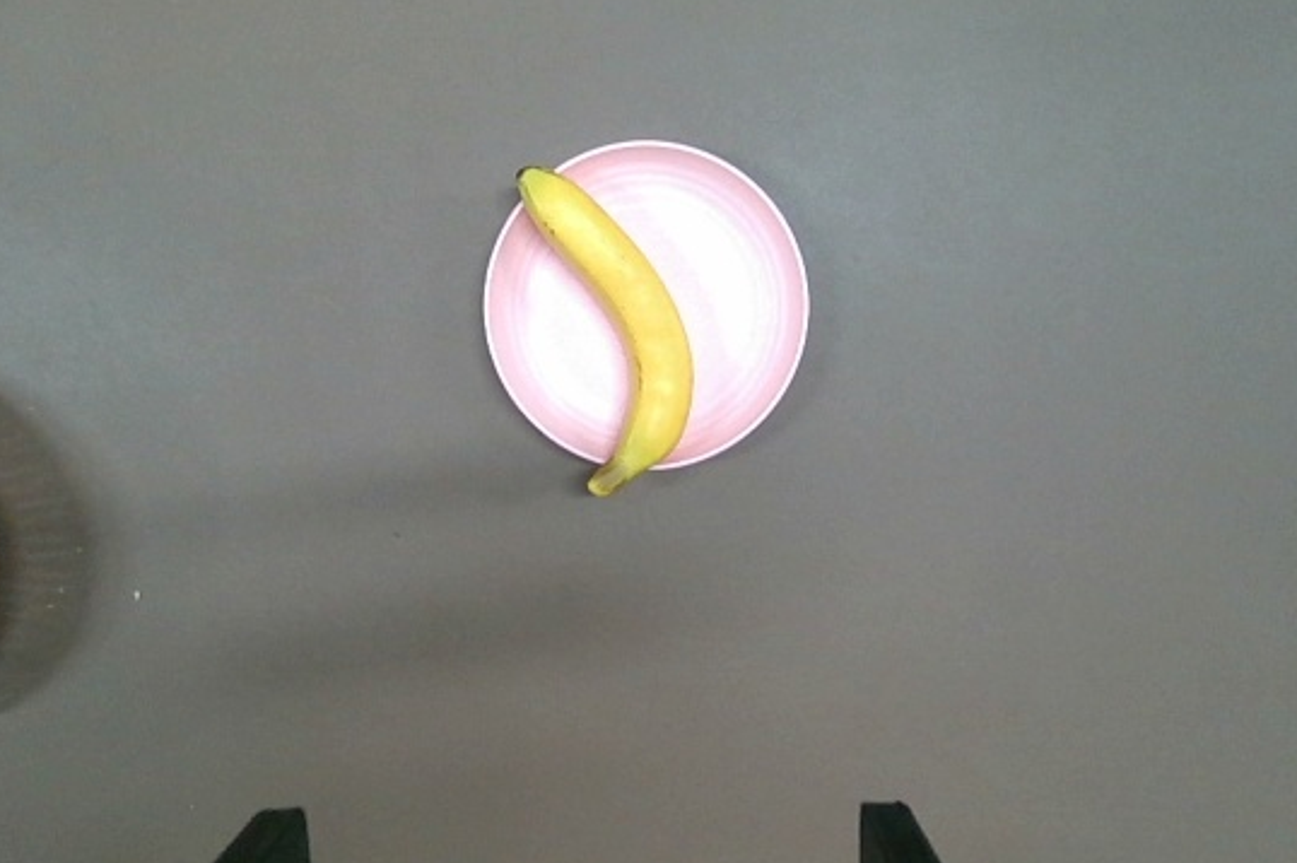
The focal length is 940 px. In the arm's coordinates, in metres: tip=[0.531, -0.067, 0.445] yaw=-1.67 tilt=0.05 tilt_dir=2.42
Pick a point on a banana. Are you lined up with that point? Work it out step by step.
Banana: pixel (574, 222)
Going straight down, the gripper lands at: (642, 476)
Gap right in the picture ≈ -0.037 m
Gap up in the picture ≈ 0.147 m
Picture right, in the arm's axes = (cos(yaw), sin(yaw)) = (cos(-1.67), sin(-1.67)) = (-0.099, -0.995)
Picture up, in the arm's axes = (-sin(yaw), cos(yaw)) = (0.995, -0.099)
Move = gap right × picture right + gap up × picture up = -0.037 × (-0.099, -0.995) + 0.147 × (0.995, -0.099) = (0.150, 0.022) m
New position = tip + move = (0.531, -0.067) + (0.150, 0.022) = (0.681, -0.045) m
Distance to move = √(0.150² + 0.022²) = 0.152 m
Lined up (within 0.02 m)? 0.152 ≥ 0.02, so no
